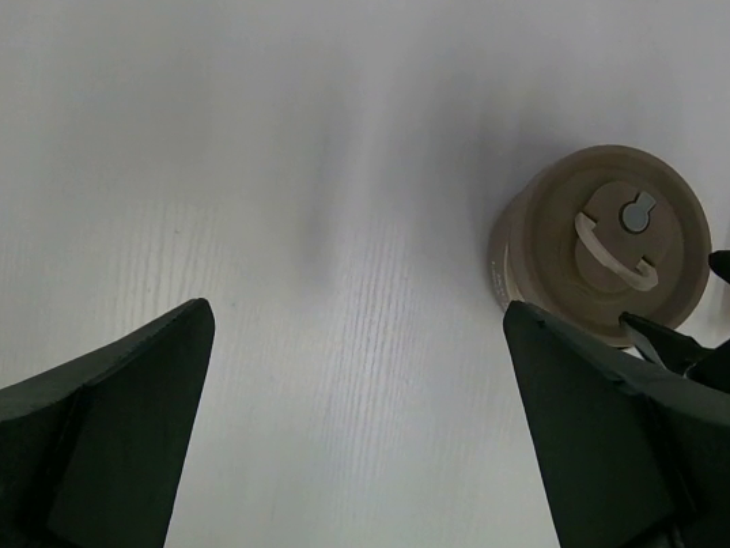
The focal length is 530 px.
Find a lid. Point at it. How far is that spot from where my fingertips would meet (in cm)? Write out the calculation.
Where the fingertips would meet: pixel (362, 317), depth: about 14.9 cm
Lid: pixel (616, 240), depth: about 29.9 cm
Ahead = object depth - fingertip depth = 29.9 - 14.9 = 15.0 cm
Right of the fingertips: about 14.2 cm
Down from the fingertips: about -2.4 cm
Total distance = sqrt(ahead^2 + right^2 + down^2) = sqrt(15.0^2 + 14.2^2 + (-2.4)^2) = 20.8 cm
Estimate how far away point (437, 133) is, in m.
0.349
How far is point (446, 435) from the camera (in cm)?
36.1
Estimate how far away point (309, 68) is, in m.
0.334
